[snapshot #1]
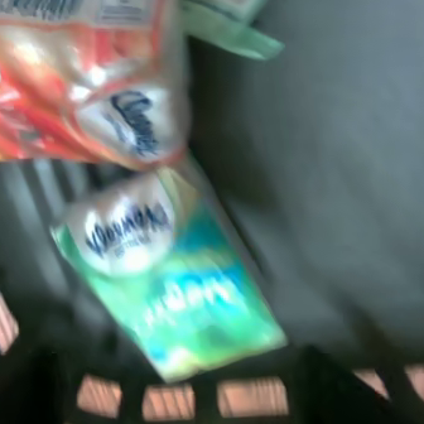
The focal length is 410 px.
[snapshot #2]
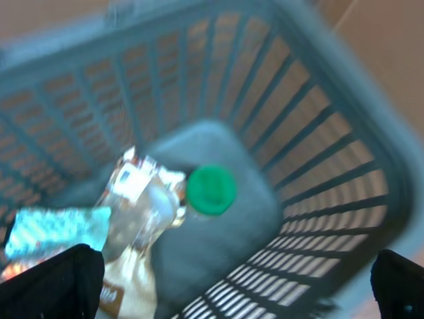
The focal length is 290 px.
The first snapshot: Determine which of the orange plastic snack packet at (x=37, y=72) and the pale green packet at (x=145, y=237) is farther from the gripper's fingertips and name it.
The orange plastic snack packet.

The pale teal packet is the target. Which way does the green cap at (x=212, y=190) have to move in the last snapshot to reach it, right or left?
Left.

